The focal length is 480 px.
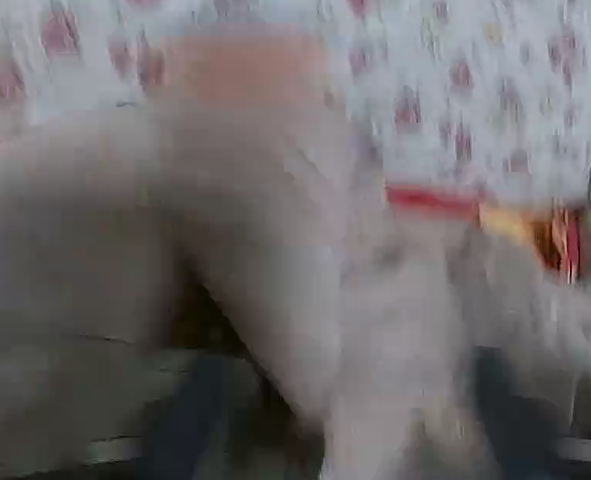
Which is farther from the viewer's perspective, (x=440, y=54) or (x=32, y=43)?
(x=440, y=54)

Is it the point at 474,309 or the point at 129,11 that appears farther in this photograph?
the point at 474,309

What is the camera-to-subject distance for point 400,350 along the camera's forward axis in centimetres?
26.9

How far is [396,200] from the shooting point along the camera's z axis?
0.37 m

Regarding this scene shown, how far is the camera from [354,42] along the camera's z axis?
306mm

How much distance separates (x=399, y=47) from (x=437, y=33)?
3.8cm

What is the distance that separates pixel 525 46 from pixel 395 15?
14.7cm

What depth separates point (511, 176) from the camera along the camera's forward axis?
41.8 cm

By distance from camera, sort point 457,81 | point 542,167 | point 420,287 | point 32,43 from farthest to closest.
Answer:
point 542,167
point 457,81
point 420,287
point 32,43

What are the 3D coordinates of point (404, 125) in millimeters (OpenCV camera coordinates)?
(81, -87, 348)

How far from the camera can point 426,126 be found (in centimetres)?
35.6

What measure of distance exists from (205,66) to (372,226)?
0.14m

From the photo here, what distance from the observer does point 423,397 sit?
25.2cm

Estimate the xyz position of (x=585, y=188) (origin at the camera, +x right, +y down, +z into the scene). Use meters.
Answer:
(0.333, -0.060, 0.478)

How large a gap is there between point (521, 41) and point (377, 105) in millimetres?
167

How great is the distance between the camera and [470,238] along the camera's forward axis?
0.35m

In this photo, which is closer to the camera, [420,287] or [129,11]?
[129,11]

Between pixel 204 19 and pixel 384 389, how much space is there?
23.8cm

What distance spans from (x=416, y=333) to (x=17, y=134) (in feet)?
0.91

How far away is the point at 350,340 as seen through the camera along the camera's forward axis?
0.26m

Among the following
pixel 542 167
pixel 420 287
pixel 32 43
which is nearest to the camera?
pixel 32 43

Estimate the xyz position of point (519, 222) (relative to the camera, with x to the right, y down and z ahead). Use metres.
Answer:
(0.220, -0.017, 0.436)

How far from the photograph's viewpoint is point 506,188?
1.394 ft
